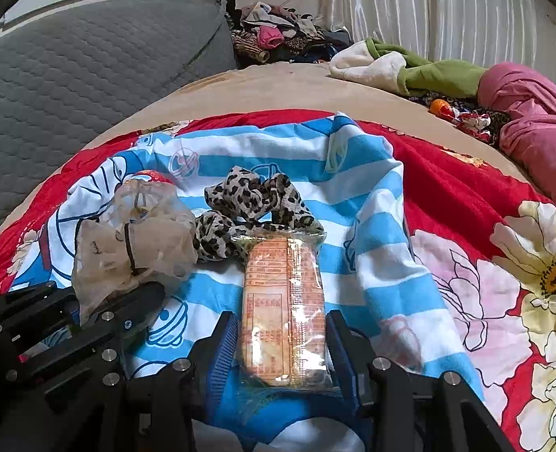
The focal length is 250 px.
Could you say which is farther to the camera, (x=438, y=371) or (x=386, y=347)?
(x=386, y=347)

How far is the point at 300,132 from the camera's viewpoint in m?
0.214

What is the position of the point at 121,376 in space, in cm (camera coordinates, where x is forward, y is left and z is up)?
(6.0, 5.5, -5.0)

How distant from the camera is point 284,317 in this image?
0.100 meters

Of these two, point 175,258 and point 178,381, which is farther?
point 175,258

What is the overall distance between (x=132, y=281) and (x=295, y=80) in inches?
32.77

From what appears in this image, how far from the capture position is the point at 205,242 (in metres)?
0.146

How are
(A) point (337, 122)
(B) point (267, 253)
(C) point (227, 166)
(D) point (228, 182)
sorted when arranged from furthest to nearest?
(C) point (227, 166) > (A) point (337, 122) > (D) point (228, 182) > (B) point (267, 253)

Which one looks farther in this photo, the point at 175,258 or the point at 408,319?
the point at 175,258

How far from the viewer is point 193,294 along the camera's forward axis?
5.87 inches

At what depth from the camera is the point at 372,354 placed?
0.074m

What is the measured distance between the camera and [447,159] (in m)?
0.199

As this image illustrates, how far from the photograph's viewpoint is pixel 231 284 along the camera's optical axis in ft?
0.503

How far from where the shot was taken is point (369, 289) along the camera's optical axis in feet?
0.376

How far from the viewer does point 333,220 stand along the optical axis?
0.191 meters

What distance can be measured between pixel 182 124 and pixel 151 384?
1.437 ft

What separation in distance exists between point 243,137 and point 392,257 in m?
0.170

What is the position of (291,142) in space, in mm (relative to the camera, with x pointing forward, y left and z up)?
(211, -12, 75)

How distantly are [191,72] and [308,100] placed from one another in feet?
2.690

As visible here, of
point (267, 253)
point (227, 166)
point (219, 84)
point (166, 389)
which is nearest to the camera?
point (166, 389)

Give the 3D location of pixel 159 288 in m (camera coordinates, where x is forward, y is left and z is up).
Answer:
(0.130, 0.070, -0.036)

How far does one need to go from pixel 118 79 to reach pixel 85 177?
72.8 cm

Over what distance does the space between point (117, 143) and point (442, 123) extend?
69.5cm
